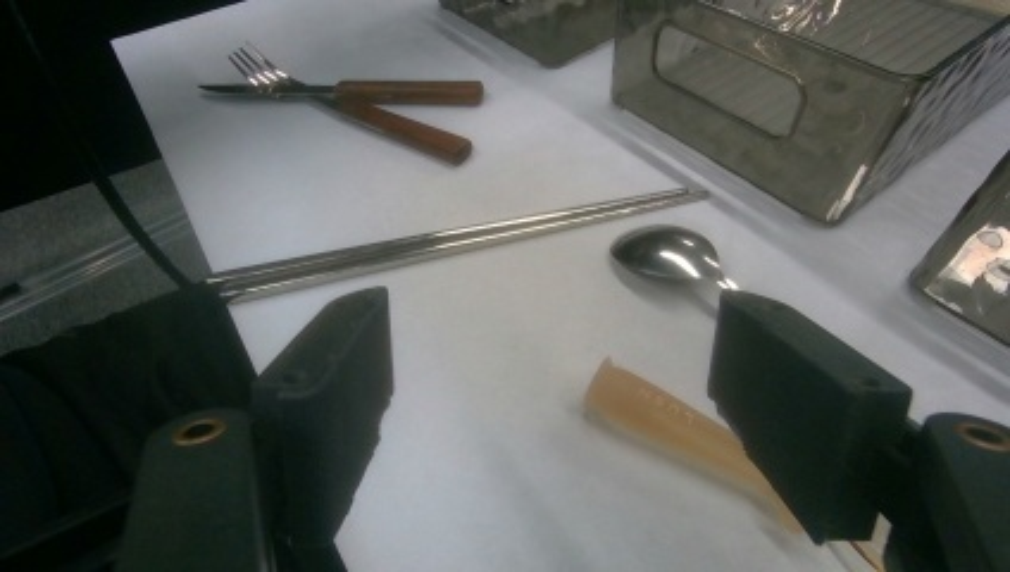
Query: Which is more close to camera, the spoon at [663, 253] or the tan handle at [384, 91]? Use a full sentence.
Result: When the spoon at [663, 253] and the tan handle at [384, 91] are compared by distance to the camera, the closer is the spoon.
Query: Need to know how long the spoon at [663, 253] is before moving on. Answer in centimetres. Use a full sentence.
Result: The overall length of the spoon at [663, 253] works out to 4.5 centimetres.
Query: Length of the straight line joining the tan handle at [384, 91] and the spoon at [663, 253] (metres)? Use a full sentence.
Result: The estimated distance from the spoon at [663, 253] to the tan handle at [384, 91] is 0.211 metres.
